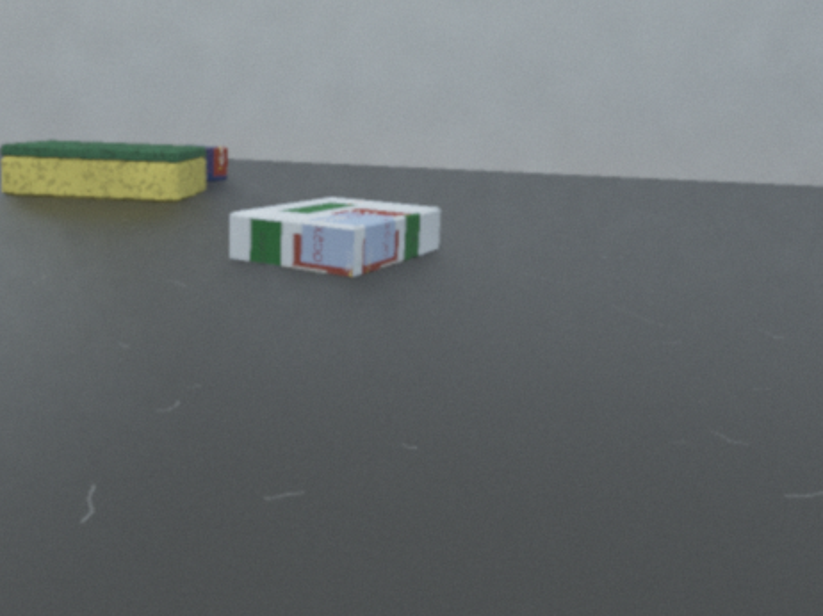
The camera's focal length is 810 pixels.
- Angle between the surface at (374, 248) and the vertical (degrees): 0°
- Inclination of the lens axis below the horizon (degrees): 14°
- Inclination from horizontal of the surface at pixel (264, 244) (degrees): 90°
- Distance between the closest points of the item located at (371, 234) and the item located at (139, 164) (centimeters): 11.3 centimeters
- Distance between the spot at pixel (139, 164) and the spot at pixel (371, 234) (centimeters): 18.4 centimeters
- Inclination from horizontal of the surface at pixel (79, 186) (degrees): 89°
